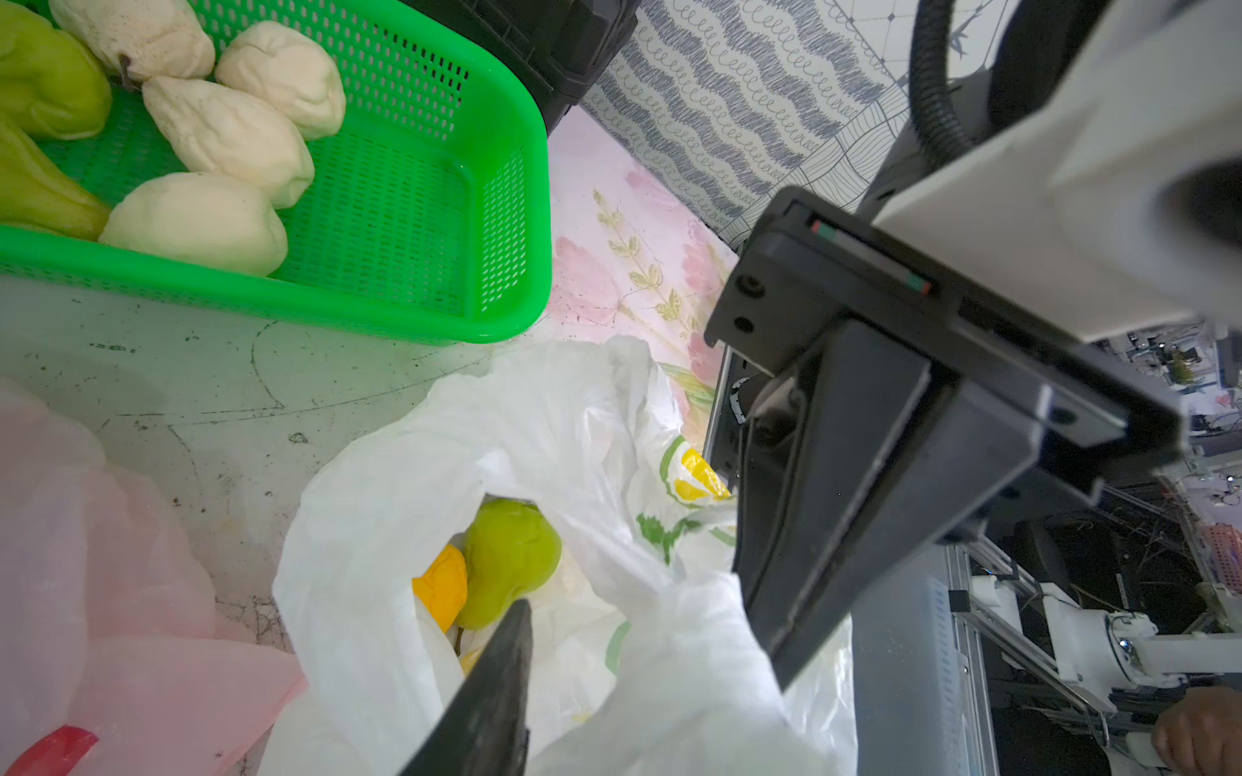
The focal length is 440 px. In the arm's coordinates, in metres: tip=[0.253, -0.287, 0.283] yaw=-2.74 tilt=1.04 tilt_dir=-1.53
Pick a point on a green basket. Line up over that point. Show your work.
Green basket: at (415, 221)
Spot straight below the gripper: (411, 616)
Gap right in the image ≈ -0.057 m
Gap up in the image ≈ 0.300 m
Image right, in the arm's axes = (cos(yaw), sin(yaw)) = (cos(-2.74), sin(-2.74)) = (-0.920, -0.391)
Image up, in the arm's axes = (-sin(yaw), cos(yaw)) = (0.391, -0.920)
Move = gap right · image right + gap up · image up = -0.057 · (-0.920, -0.391) + 0.300 · (0.391, -0.920) = (0.170, -0.254) m
Goal = tip + move = (0.253, -0.287) + (0.170, -0.254) = (0.423, -0.541) m
Distance to move = √(0.170² + (-0.254)²) = 0.306 m
Lined up before moving (within 0.02 m)? 0.306 ≥ 0.02, so no
